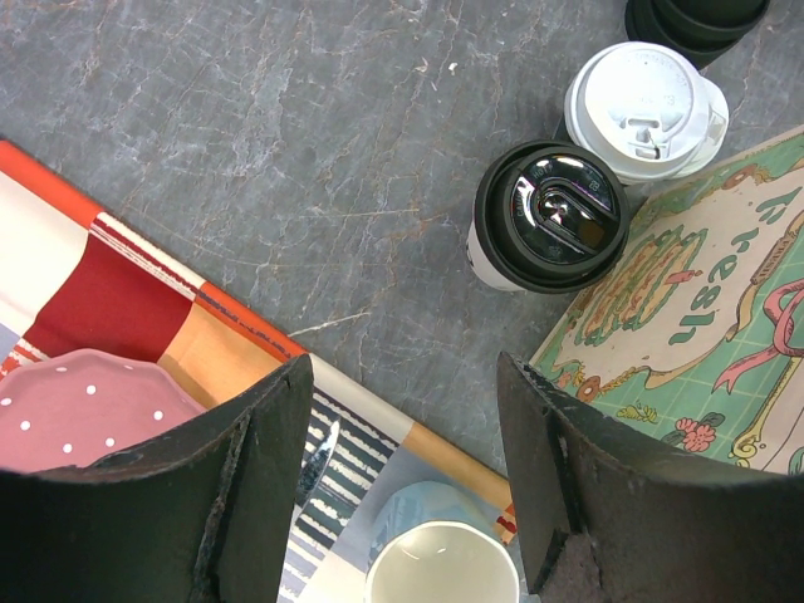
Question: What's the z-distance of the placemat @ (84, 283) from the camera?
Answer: That's 36.4 centimeters.

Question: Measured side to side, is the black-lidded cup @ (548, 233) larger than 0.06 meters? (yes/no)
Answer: Yes.

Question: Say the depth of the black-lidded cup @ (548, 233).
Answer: Looks like 26.5 centimeters.

